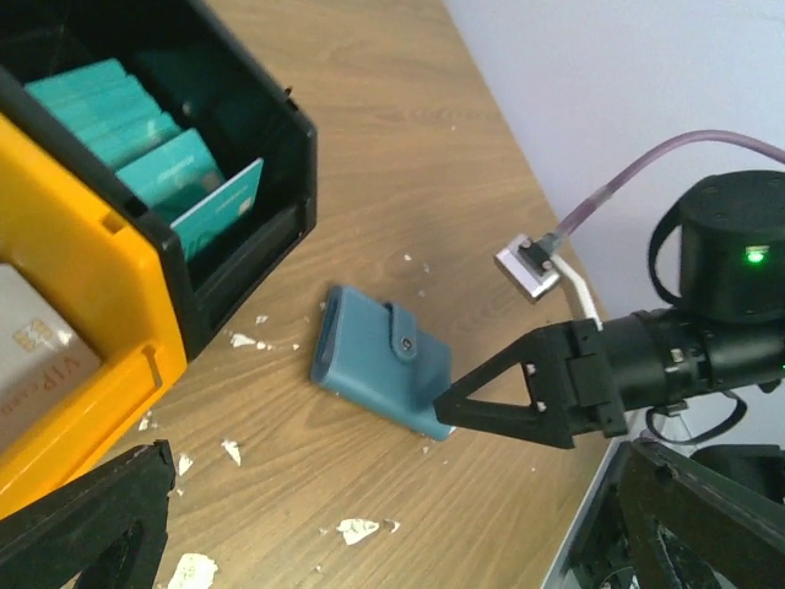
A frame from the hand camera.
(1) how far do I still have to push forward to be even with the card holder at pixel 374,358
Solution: Approx. 18.4 centimeters.
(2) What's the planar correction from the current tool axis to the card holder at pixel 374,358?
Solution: You'd move 1.1 centimeters left and 9.1 centimeters down.
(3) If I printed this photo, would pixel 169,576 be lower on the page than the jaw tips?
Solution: Yes.
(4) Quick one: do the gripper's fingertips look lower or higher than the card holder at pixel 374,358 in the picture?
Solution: The gripper's fingertips are lower in the picture.
